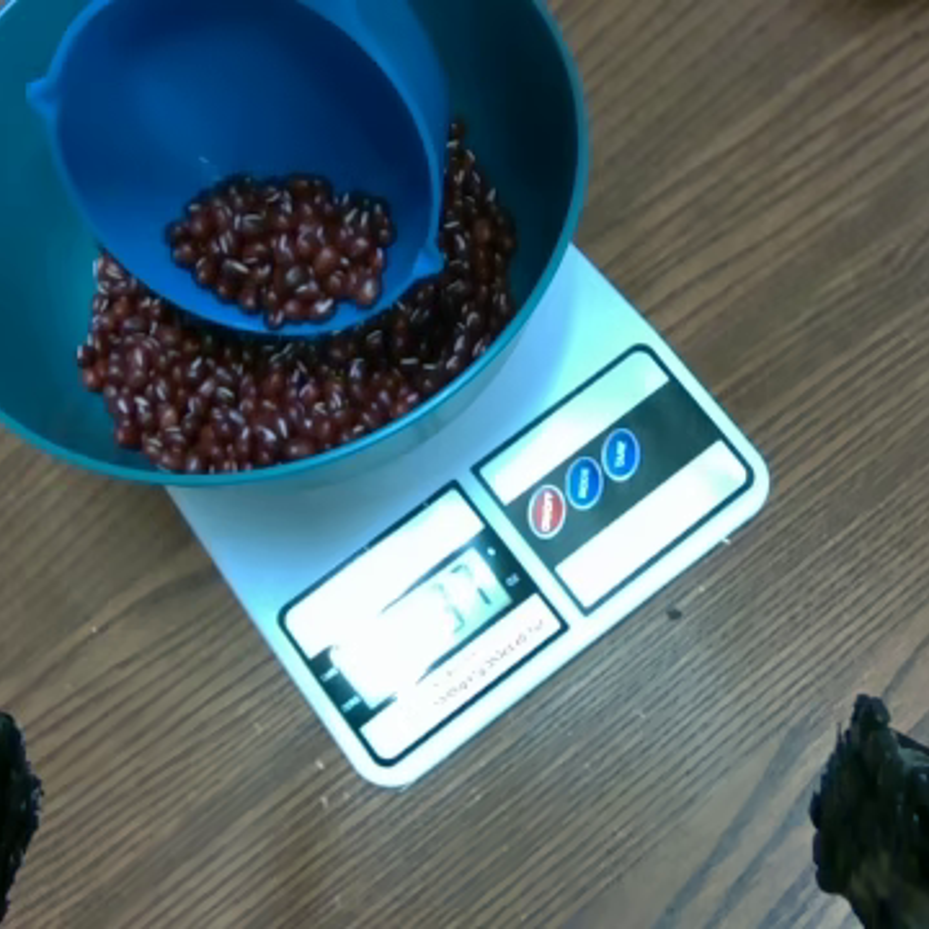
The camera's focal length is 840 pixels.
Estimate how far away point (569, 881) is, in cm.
24.0
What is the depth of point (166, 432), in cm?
22.9
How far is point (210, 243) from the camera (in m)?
0.22
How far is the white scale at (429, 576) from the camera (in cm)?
25.6
